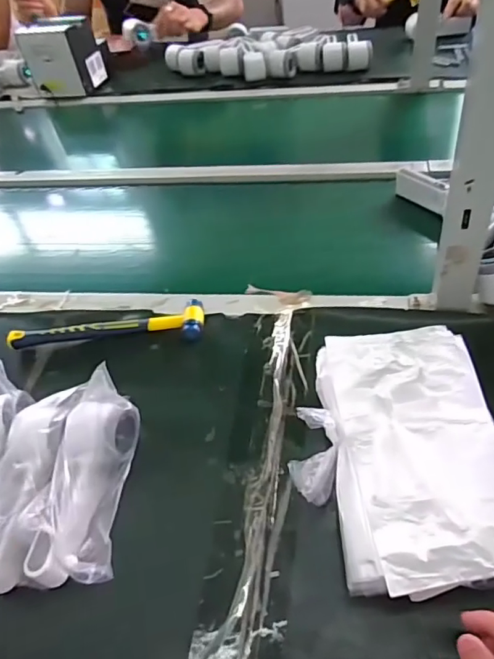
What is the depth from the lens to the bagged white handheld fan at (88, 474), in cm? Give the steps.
Edges: (103, 361), (61, 585)
Real size parallel to the image plane ≈ 21.4 cm
Size in the image = √((103 - 61)² + (585 - 361)²) = 228 px
Focal length ≈ 490 px
Depth = focal length × real size / size in the image = 490 × 21.4 / 228 = 46.0 cm
